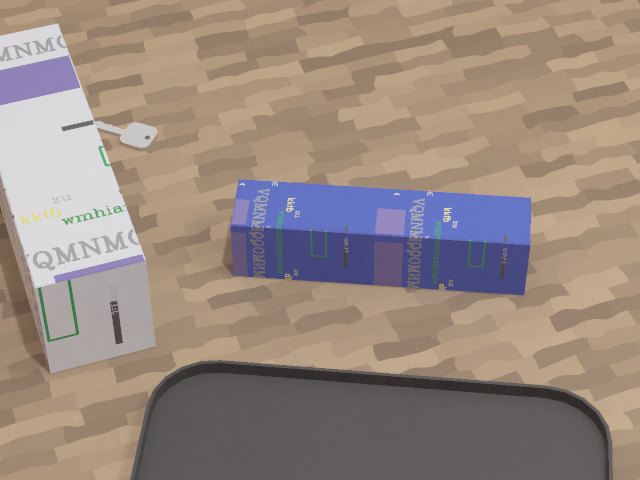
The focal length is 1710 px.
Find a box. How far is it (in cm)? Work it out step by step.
Position in the image: (381, 236)
Opposite edges: (230, 226), (529, 246)
Span in pixels = √((529 - 230)² + (246 - 226)²) = 300 px
True span ≈ 17.7 cm
Distance from the camera = focal length · true span / span in pixels = 1710 · 17.7 / 300 = 100.9 cm
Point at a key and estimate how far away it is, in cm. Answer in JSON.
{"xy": [132, 135], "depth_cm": 112.8}
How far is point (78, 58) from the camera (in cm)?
118.8
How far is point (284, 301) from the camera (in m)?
1.031
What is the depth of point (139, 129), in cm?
113.2
